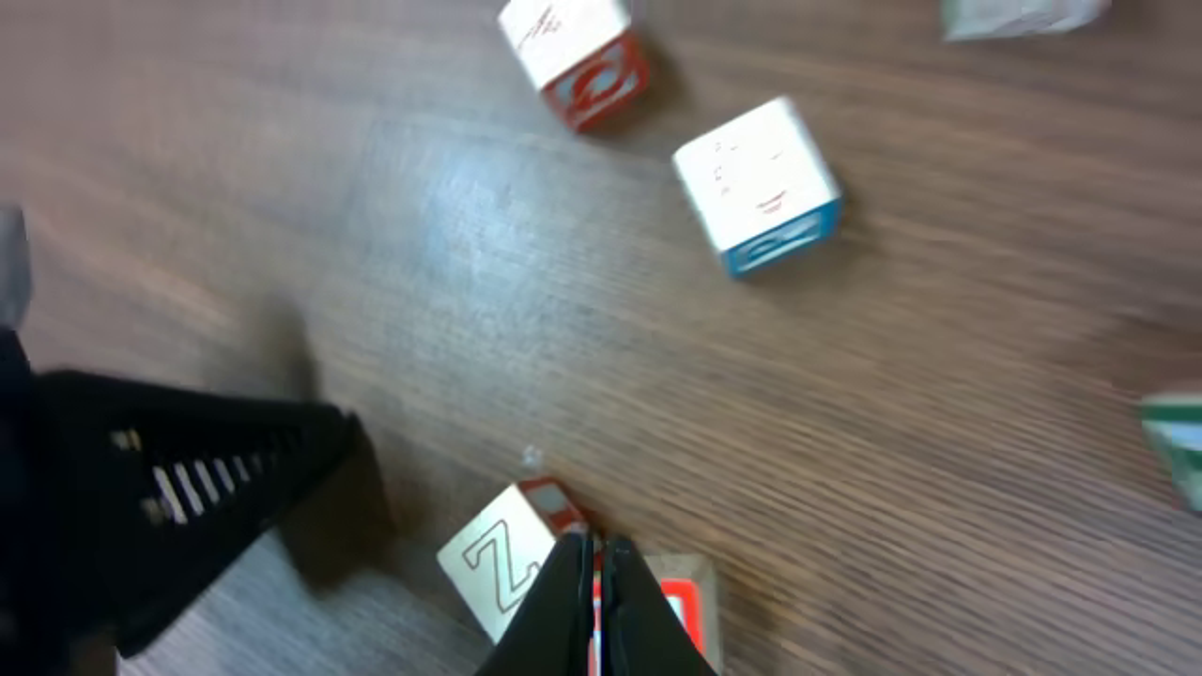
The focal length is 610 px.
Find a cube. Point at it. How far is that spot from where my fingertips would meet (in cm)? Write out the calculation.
Where the fingertips would meet: pixel (594, 560), depth ≈ 9.5 cm
Cube: pixel (761, 188), depth ≈ 14.6 cm
Forward = object depth − fingertip depth = 14.6 − 9.5 = 5.1 cm
Right of the fingertips ≈ 4.0 cm
Down from the fingertips ≈ -7.0 cm
Total distance = √(forward² + right² + down²) = √(5.1² + 4.0² + (-7.0)²) = 9.5 cm
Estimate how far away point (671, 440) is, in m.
0.17
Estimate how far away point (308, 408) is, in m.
0.19
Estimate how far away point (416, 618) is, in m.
0.19
